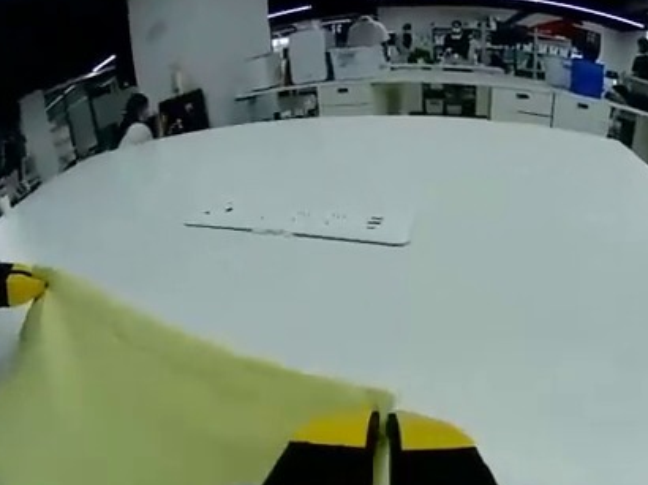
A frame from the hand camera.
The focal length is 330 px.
Query: Depth estimate for the flat white strip at (299, 223), please. A rough figure will do. Use a full sentence.
Result: The camera sees the flat white strip at (299, 223) at a depth of 380 millimeters.
Query: quick q: the yellow cloth at (138, 427) under 400 millimeters from the cam?
Result: Yes.
Query: distance the spot at pixel (547, 111) and the spot at pixel (187, 251)
A rough figure will do. Use a full sentence.
Result: The spot at pixel (547, 111) and the spot at pixel (187, 251) sit about 2112 millimeters from each other.
Query: I want to know how far the spot at pixel (187, 251) is from the camera. A rough figure will do. Use a full sentence.
Result: The camera depth at the spot at pixel (187, 251) is 369 millimeters.
Query: Is the white table at (566, 277) nearer to the camera than the spot at pixel (579, 481), or the other way round? Use a full sentence.
Result: Comparing the spot at pixel (579, 481) and the white table at (566, 277), the smaller distance from the camera belongs to the spot at pixel (579, 481).
Query: Say whether the spot at pixel (188, 210) is located less than 700 millimeters from the camera that shot this.
Result: Yes.
Query: Measure the yellow cloth at (138, 427) to the flat white strip at (299, 223), straight line. A rough figure will do. Use a full sentence.
Result: The segment joining the yellow cloth at (138, 427) and the flat white strip at (299, 223) has a length of 269 millimeters.
